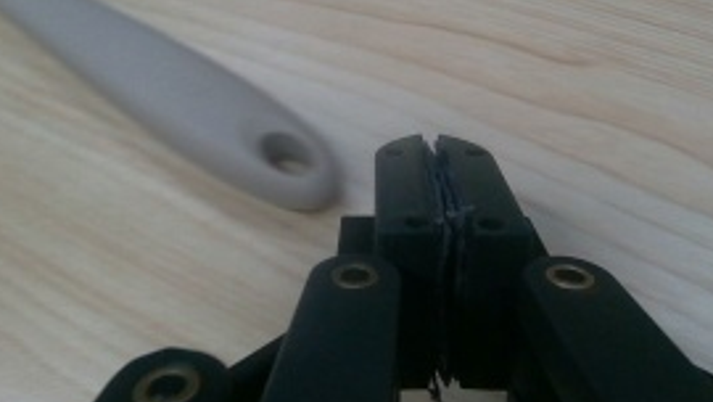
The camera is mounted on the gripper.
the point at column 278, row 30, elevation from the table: 0 mm
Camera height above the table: 117 mm
